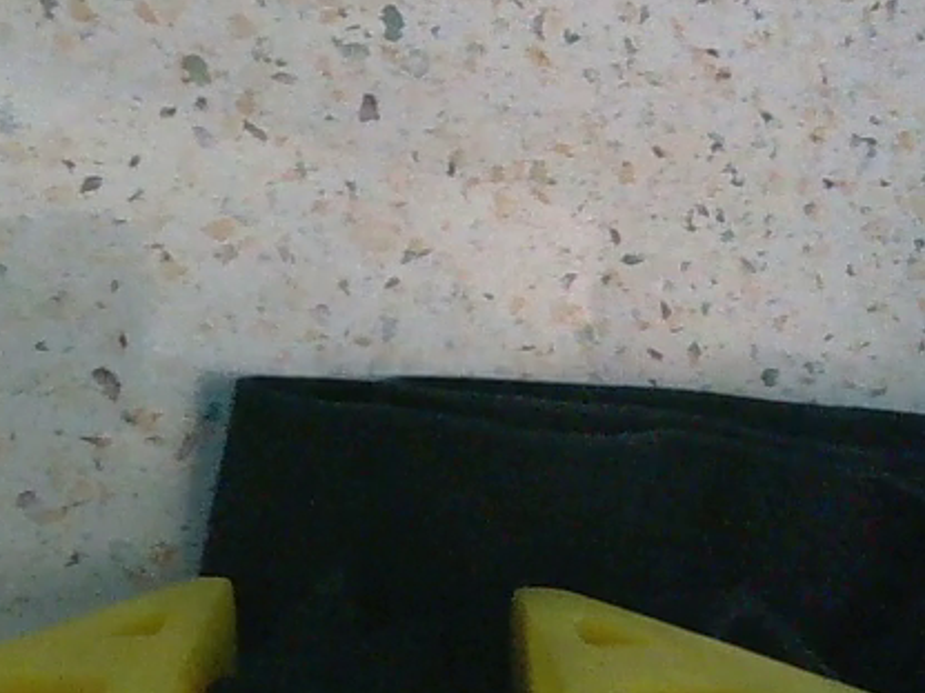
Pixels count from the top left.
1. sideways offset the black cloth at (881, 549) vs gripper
right 7.0 centimeters
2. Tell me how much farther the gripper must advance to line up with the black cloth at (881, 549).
2.5 centimeters
